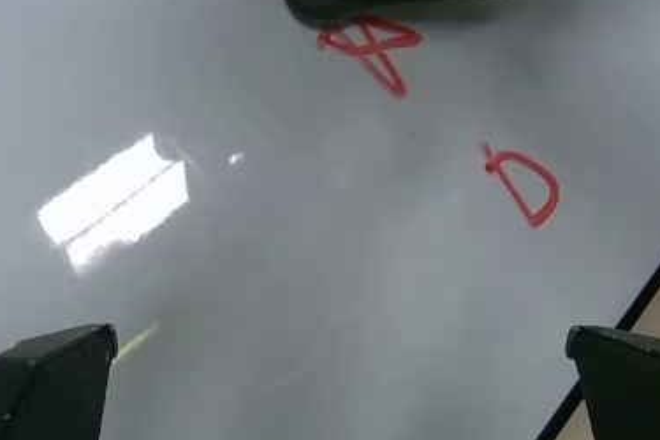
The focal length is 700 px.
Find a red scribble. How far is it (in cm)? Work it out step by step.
Position in the image: (497, 159)
Edge pixels: (502, 151), (551, 213)
Size in pixels = √((551 - 502)² + (213 - 151)²) = 79 px
True size ≈ 2.1 cm
Depth = focal length × true size / size in pixels = 700 × 2.1 / 79 = 18.6 cm
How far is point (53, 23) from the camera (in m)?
0.139
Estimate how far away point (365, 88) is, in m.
0.166
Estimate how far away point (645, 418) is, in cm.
8.5
